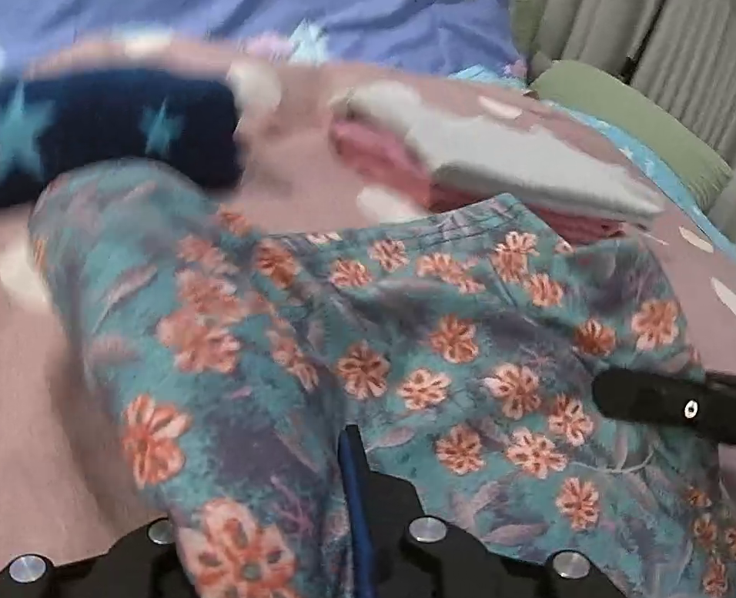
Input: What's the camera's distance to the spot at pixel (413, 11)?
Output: around 90.7 cm
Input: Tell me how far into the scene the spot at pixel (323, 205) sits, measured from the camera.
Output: around 31.0 cm
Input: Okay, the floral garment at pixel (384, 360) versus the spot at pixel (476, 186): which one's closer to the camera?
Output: the floral garment at pixel (384, 360)
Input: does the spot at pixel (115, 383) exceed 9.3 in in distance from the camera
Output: no
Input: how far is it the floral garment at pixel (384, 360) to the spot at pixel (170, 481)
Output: around 9.4 cm
